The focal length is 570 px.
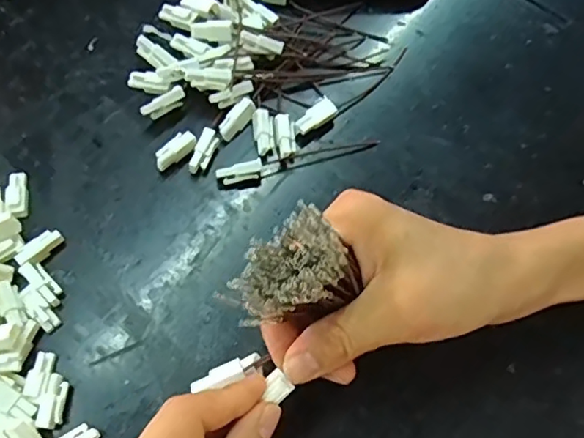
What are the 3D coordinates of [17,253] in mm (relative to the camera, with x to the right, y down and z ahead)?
(-140, 18, 285)

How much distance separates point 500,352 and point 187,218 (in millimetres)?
177

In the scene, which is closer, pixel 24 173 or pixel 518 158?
pixel 24 173

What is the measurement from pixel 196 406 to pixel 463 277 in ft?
0.378

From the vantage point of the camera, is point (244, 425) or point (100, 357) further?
point (100, 357)

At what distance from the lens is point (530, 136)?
353 millimetres

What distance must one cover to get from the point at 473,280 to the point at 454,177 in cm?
11.4

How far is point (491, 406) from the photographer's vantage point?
281mm

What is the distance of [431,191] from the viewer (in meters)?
0.325

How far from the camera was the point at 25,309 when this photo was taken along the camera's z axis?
273 mm

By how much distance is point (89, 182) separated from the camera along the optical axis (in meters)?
0.315

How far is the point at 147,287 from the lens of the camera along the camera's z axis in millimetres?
291

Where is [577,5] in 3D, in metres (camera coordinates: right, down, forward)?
(0.186, -0.138, 0.397)

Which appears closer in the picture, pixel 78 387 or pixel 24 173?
pixel 78 387

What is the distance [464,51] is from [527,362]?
0.195 meters

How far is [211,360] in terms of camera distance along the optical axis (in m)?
0.279

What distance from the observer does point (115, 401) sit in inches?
10.49

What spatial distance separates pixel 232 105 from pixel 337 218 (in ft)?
0.413

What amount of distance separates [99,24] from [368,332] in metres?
0.263

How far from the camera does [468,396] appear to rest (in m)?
0.282

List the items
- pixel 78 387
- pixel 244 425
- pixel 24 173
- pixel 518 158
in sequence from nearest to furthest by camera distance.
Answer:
pixel 244 425 → pixel 78 387 → pixel 24 173 → pixel 518 158

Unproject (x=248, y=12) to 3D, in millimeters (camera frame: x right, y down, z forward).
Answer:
(-27, -126, 362)

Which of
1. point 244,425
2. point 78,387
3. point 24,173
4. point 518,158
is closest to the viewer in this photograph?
point 244,425
